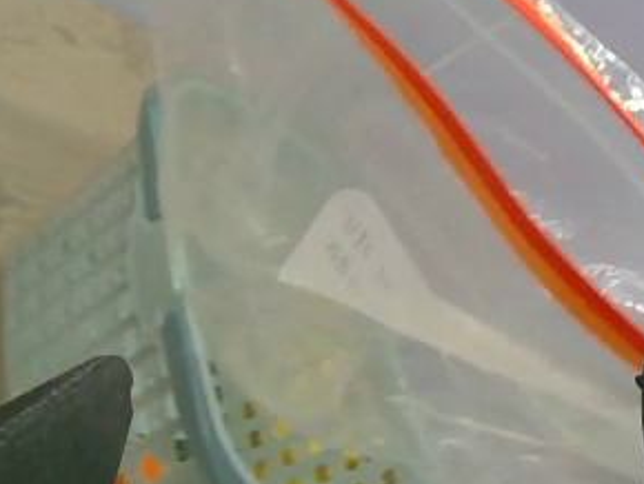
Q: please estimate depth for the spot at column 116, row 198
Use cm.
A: 48.5 centimeters
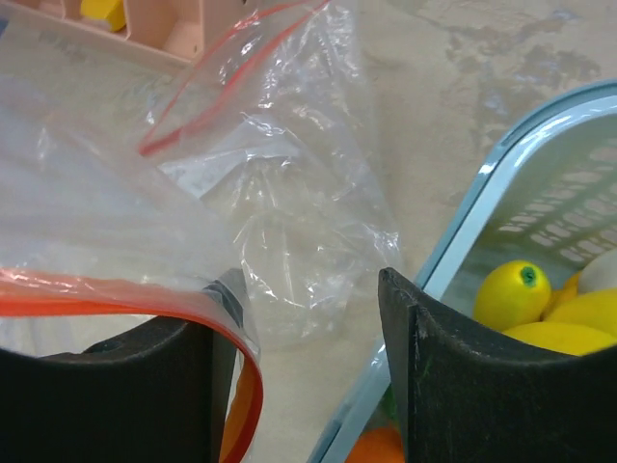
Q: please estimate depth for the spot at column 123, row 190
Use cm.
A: 36.2 centimeters
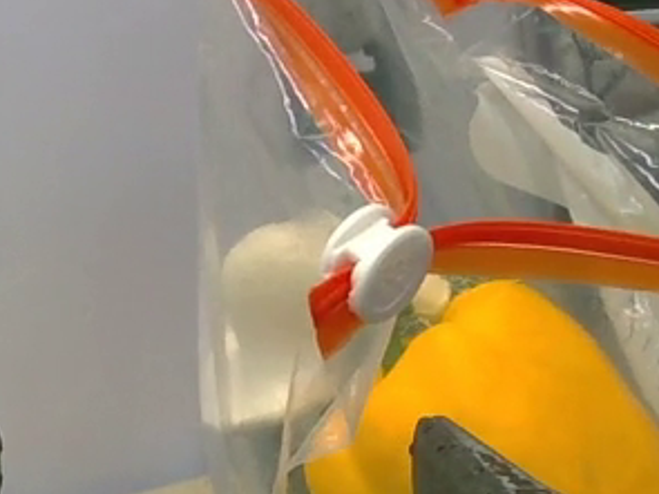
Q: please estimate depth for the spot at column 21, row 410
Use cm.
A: 82.1 centimeters
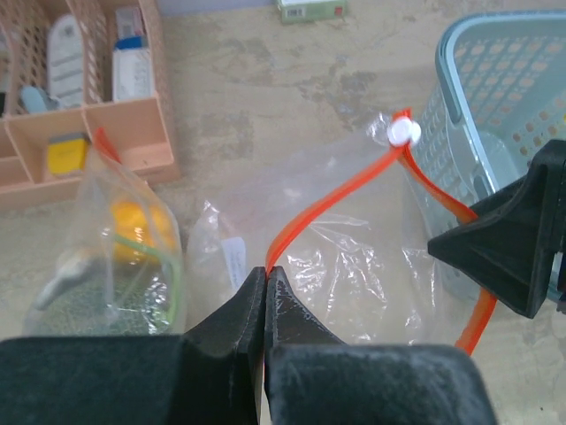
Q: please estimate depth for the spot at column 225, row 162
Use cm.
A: 46.6 centimeters
